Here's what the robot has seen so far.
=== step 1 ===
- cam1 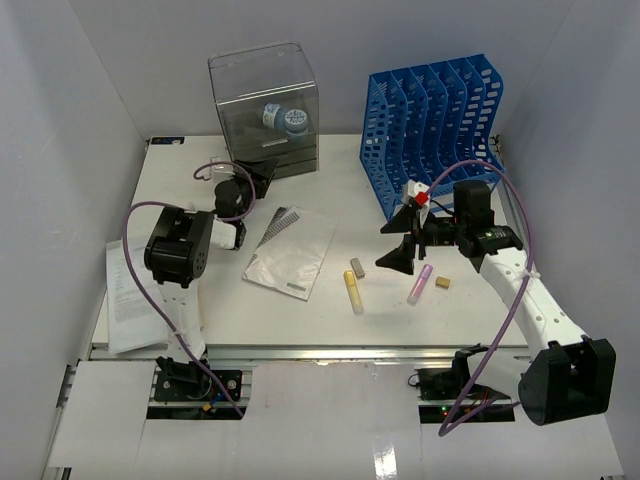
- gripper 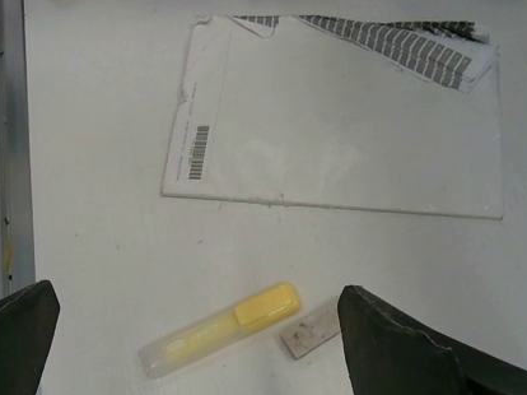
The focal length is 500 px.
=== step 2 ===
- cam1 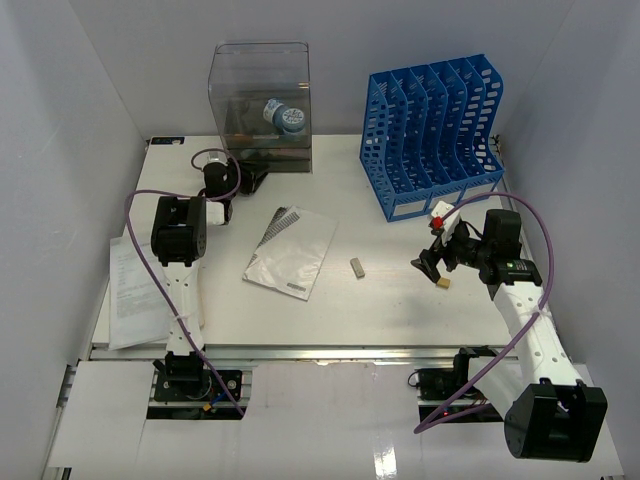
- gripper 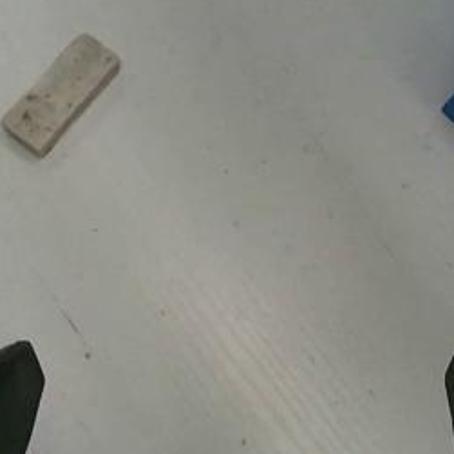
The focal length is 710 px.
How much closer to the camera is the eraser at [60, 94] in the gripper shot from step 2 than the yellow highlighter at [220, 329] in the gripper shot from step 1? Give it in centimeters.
5.2 cm
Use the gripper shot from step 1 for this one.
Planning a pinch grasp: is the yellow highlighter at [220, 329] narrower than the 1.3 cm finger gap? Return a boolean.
false
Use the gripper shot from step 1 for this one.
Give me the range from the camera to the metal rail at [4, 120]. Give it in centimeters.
46.7 cm
